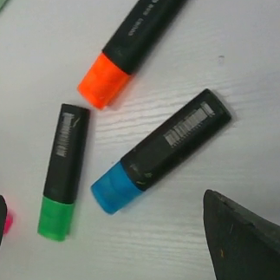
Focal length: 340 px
<question>How far off are the gripper fingertips from the orange cap near [106, 82]?
[A] 3 inches [B] 9 inches [C] 4 inches [D] 6 inches</question>
<answer>[C]</answer>
